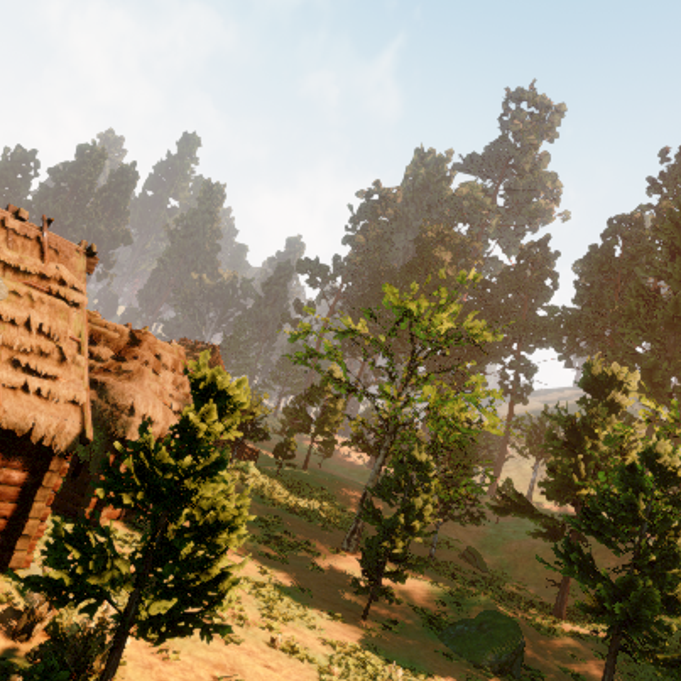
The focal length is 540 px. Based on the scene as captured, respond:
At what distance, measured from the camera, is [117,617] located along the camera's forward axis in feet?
30.2

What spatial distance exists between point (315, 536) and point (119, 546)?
12.1 metres

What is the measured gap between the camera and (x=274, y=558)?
867 inches

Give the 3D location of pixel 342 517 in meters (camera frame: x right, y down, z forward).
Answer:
(0.05, 11.18, 34.11)

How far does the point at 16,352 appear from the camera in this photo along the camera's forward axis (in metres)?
12.2

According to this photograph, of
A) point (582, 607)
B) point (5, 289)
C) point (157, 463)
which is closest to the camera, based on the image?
point (157, 463)

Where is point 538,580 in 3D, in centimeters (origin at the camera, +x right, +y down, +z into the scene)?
(1256, 1534, 3514)

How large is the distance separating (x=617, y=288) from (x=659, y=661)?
44589 mm

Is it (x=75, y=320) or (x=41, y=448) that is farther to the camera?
(x=75, y=320)

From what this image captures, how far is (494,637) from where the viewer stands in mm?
19179

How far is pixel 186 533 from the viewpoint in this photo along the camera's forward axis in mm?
8444

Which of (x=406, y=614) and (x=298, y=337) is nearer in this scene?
(x=406, y=614)

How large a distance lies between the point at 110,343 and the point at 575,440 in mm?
23089

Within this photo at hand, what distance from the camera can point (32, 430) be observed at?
1203cm

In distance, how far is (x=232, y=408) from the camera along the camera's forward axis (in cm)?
896

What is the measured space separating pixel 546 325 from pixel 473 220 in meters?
24.6

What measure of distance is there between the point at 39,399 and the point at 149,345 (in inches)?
313

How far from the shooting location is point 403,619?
20.1 meters

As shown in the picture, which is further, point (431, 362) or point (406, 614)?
point (431, 362)

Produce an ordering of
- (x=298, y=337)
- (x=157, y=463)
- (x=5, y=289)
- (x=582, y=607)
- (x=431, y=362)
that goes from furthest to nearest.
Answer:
(x=431, y=362) → (x=298, y=337) → (x=582, y=607) → (x=5, y=289) → (x=157, y=463)

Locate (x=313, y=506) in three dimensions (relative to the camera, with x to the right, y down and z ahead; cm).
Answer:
(-175, 1043, 3400)

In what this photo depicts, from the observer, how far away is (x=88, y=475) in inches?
693

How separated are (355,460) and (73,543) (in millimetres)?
59749
